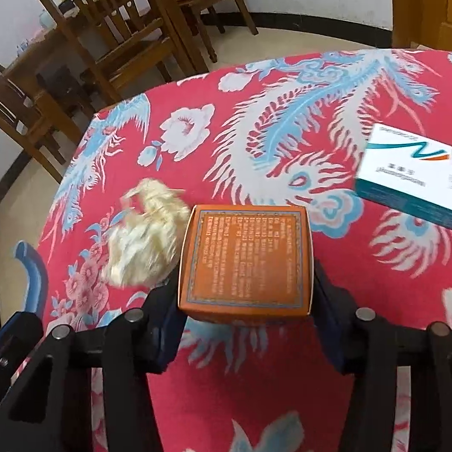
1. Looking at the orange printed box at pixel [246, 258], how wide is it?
1.9 inches
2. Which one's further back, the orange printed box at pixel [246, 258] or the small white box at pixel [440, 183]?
the small white box
